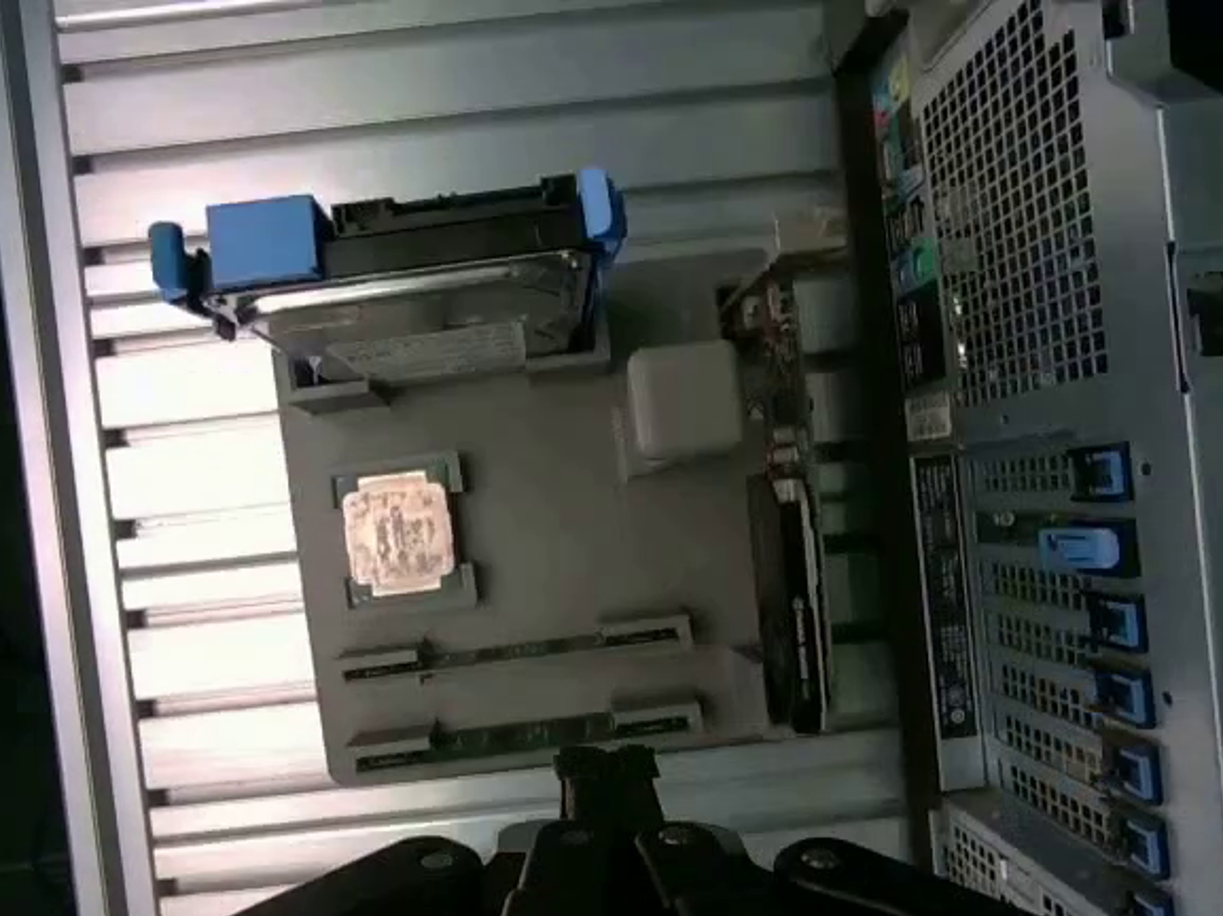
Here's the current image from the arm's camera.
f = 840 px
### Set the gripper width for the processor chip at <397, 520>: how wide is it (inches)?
1.7 inches.

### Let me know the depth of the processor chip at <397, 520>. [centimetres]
34.1 centimetres.

